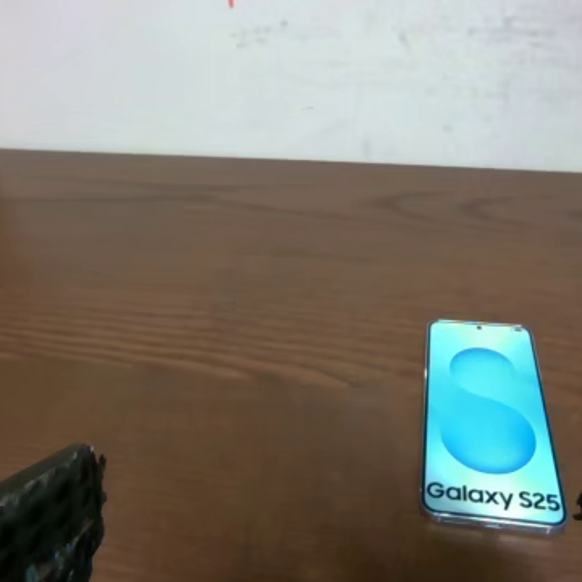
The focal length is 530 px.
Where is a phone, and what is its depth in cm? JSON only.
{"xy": [492, 485], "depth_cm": 26.1}
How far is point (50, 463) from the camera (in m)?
0.09
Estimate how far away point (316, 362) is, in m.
0.34
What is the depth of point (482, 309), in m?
0.39
